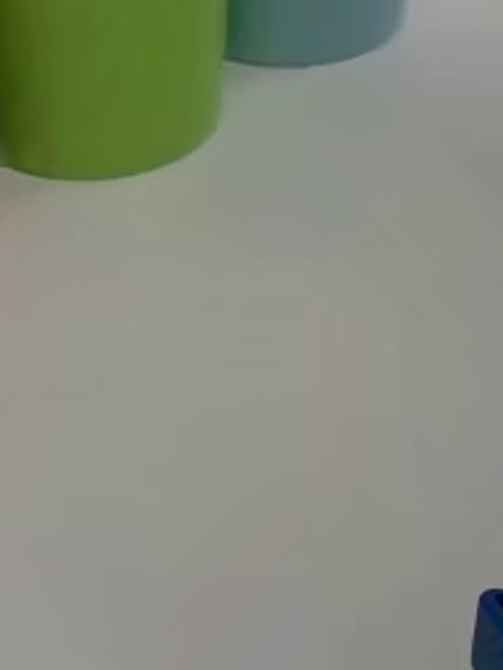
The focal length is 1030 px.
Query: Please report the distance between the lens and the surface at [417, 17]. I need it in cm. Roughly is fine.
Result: 68
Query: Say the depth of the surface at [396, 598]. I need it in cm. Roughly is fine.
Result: 36
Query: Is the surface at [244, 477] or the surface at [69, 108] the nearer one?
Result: surface at [244, 477]
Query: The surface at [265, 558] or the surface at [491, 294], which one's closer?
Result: surface at [265, 558]
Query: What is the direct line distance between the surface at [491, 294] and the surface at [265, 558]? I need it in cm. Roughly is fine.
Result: 18
